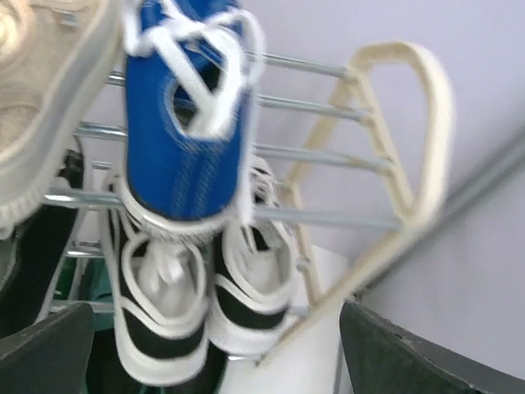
- If this photo were printed on clear film and viewed from the back, would the black sneaker at 14,272 be on the right or left of the black-and-white striped sneaker at 157,277?
= right
- Pushing the black-and-white striped sneaker at 157,277 over toward the black sneaker at 14,272: left or right, camera view?
= left
